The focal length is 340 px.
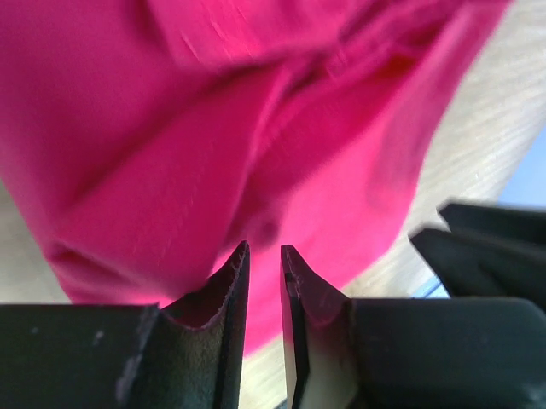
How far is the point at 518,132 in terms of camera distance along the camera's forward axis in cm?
40.4

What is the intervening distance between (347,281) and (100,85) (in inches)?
8.33

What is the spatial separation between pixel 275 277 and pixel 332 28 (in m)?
0.123

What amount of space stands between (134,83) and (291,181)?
7.1 cm

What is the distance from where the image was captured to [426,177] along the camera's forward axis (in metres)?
0.288

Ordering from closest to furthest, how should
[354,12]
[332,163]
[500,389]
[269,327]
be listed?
[500,389] < [354,12] < [332,163] < [269,327]

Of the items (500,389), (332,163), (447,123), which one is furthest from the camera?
(447,123)

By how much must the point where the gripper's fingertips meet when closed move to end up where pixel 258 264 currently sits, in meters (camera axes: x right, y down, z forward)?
(-0.004, 0.010, 0.016)

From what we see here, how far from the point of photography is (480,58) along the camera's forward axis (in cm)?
22.6

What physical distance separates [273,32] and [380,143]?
0.102 meters

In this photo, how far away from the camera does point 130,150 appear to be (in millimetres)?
100

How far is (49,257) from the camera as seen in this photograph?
3.95 inches

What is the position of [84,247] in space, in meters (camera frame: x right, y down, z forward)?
(-0.054, 0.012, 0.095)

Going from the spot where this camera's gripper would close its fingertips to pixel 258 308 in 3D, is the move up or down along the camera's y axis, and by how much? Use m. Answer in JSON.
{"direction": "down", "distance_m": 0.040}

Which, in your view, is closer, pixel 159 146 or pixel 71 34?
pixel 71 34

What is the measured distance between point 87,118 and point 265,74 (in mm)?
59

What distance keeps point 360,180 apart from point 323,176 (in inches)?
1.55

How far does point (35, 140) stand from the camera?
83 millimetres

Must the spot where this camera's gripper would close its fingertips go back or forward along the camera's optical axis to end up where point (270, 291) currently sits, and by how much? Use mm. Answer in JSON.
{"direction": "forward", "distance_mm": 40}

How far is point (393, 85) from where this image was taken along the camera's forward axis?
0.160 meters

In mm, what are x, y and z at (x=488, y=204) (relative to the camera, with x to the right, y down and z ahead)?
(129, -1, 199)

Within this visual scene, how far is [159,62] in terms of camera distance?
0.306ft

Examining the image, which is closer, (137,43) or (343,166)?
(137,43)

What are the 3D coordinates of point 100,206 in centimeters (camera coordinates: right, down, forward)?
(-5.0, 0.0, 9.6)

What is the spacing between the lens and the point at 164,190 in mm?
104

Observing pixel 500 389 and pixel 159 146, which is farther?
pixel 159 146

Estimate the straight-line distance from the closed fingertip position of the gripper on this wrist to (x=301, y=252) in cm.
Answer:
4.6
